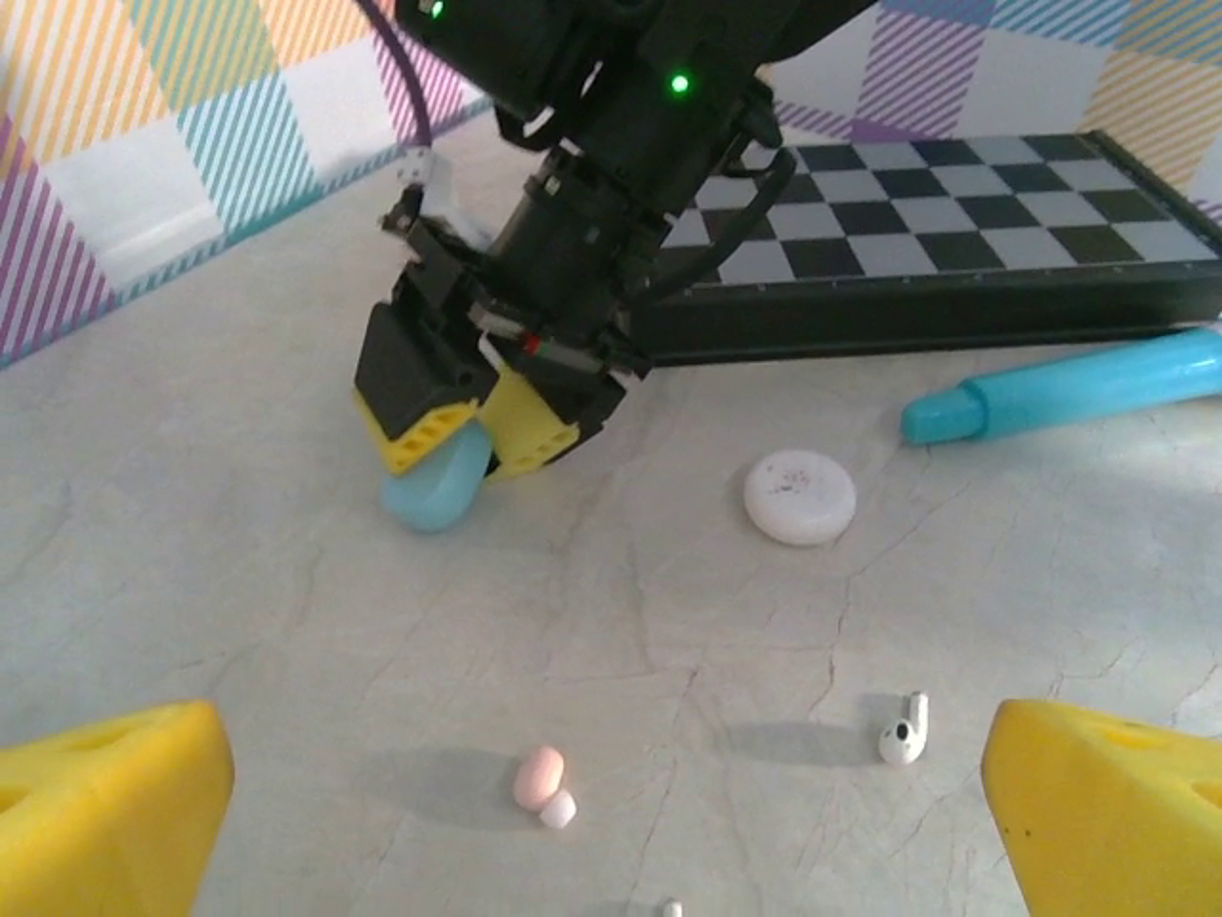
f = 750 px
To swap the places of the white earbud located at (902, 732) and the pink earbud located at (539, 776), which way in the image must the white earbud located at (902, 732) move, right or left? left
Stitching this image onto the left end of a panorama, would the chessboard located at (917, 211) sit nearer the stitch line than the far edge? yes
